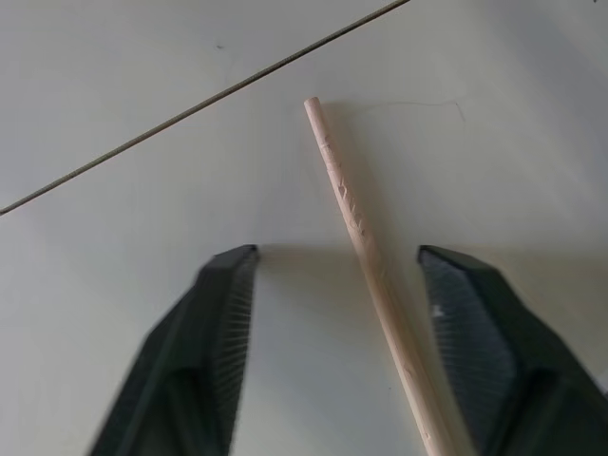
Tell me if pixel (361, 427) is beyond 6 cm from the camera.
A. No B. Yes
B. Yes
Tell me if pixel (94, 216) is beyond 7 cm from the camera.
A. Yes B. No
A. Yes
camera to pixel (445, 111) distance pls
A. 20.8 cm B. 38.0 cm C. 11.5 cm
C. 11.5 cm
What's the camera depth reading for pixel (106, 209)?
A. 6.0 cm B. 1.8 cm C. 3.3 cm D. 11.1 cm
D. 11.1 cm
